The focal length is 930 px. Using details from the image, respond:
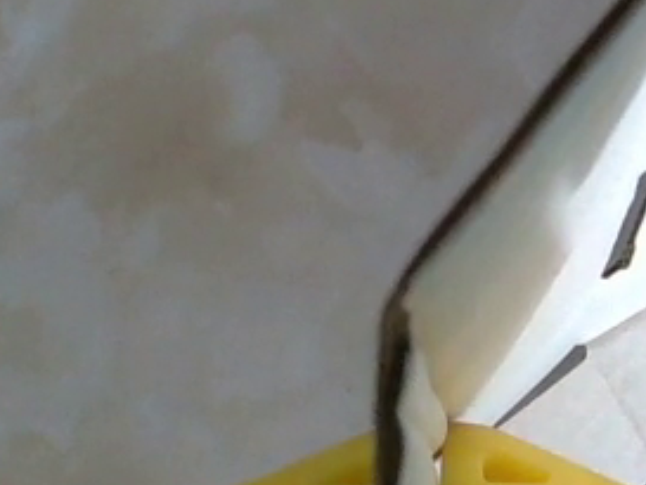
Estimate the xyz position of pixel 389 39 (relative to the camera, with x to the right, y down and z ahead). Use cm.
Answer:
(1.5, -4.5, 20.3)

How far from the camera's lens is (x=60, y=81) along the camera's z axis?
0.718ft

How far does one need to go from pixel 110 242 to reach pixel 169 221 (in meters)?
0.014

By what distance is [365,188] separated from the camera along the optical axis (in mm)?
196

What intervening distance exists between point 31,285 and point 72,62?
5.2 cm

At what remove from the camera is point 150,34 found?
21.6 cm

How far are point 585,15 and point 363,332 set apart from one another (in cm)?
8.2

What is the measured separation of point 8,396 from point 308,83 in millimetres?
90

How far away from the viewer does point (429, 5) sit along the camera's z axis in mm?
202

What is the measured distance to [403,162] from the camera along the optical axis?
0.641 feet

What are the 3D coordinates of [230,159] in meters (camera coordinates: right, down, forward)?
(-0.020, -0.018, 0.205)

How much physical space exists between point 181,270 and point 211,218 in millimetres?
13

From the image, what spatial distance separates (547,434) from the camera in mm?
173

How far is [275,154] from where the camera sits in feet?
0.664

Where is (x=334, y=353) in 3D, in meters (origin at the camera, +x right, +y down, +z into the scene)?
(0.003, 0.022, 0.189)

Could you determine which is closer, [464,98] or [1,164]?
[464,98]

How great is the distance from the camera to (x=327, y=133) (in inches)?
7.90

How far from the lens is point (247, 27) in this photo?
21.1 cm

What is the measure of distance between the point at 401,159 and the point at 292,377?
5.0 centimetres
